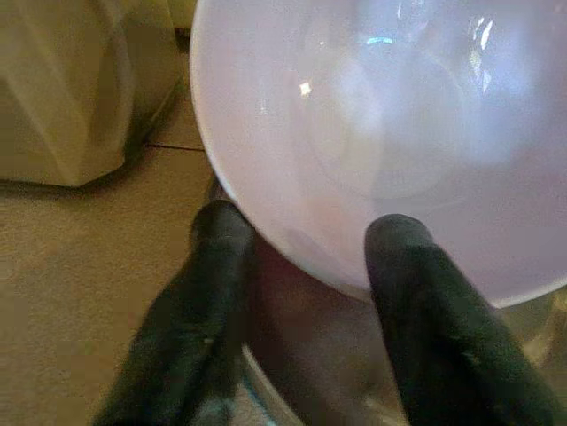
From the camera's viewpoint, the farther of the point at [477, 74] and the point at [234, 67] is the point at [477, 74].
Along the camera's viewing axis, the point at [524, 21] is 13.2 centimeters out.
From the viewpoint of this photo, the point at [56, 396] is 11.7 centimeters away.
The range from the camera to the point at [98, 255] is 14.9 centimeters.
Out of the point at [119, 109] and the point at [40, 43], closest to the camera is the point at [40, 43].
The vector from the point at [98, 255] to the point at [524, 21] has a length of 19.2 centimeters.
